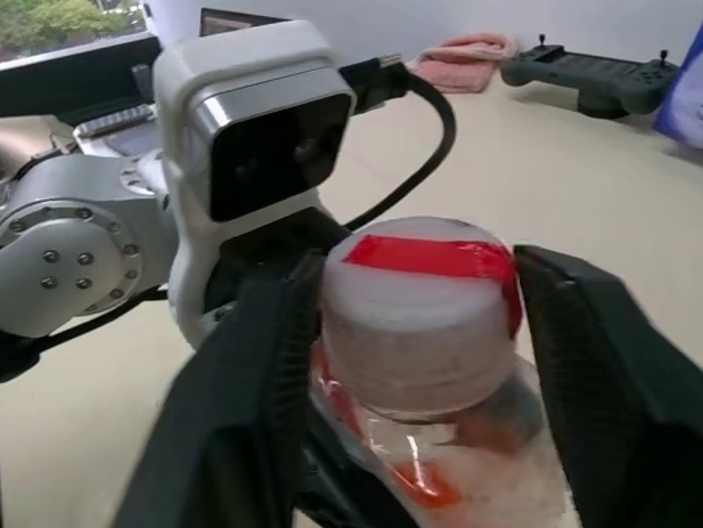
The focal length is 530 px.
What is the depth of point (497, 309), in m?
0.10
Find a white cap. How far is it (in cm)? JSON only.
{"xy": [416, 345], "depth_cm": 9.2}
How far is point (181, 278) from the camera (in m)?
0.16
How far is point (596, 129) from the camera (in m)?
0.62
